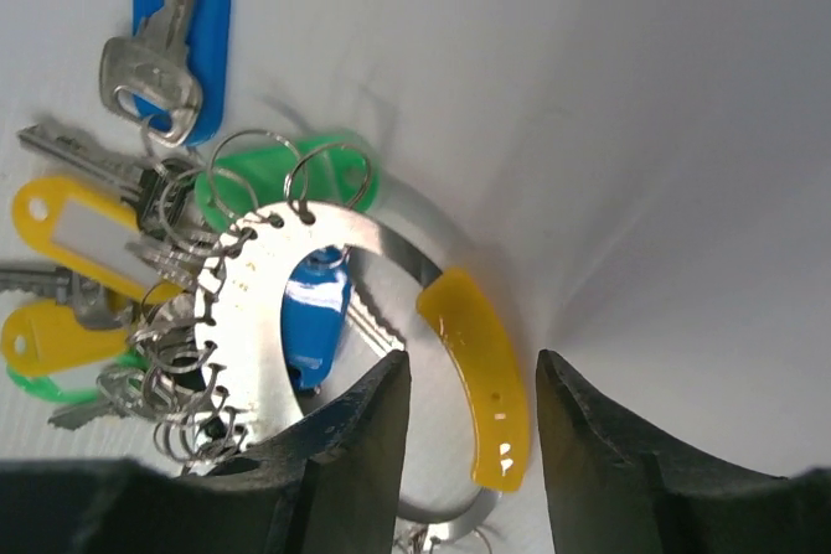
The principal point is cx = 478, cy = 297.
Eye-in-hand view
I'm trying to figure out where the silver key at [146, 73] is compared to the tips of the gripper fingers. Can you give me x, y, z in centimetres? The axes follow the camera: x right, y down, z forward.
(-8.0, -7.2, -1.9)

